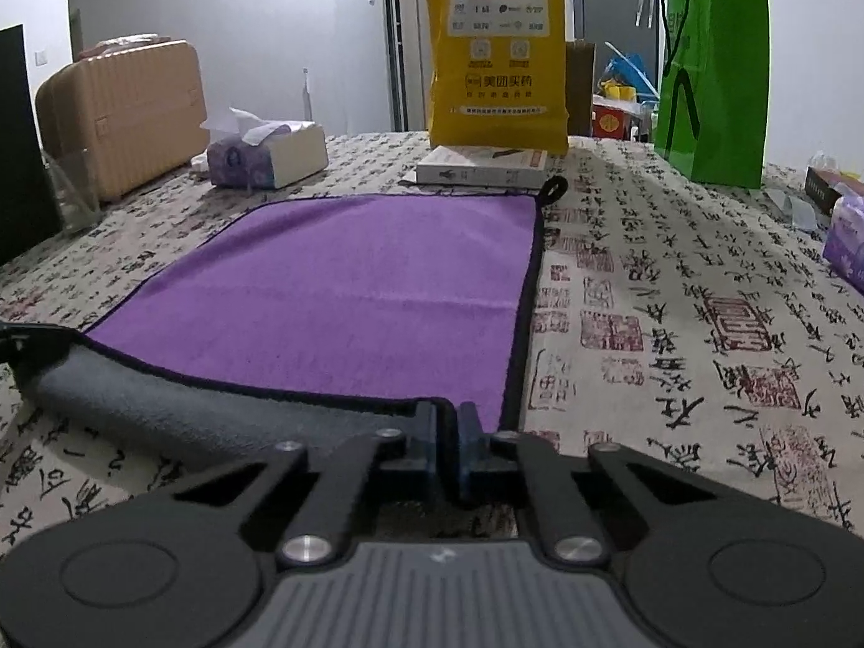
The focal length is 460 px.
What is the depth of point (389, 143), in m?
0.68
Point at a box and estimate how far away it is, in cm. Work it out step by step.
Location: (449, 165)
Opposite edges: (418, 163), (547, 170)
Span in the image = √((547 − 418)² + (170 − 163)²) = 129 px
Real span ≈ 13.1 cm
Distance = focal length × real span / span in the image = 460 × 13.1 / 129 = 46.7 cm
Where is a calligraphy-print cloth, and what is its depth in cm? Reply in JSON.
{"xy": [687, 320], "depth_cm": 24.0}
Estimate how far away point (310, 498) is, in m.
0.07
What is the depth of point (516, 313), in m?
0.25
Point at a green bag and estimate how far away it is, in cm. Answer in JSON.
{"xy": [715, 78], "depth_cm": 40.7}
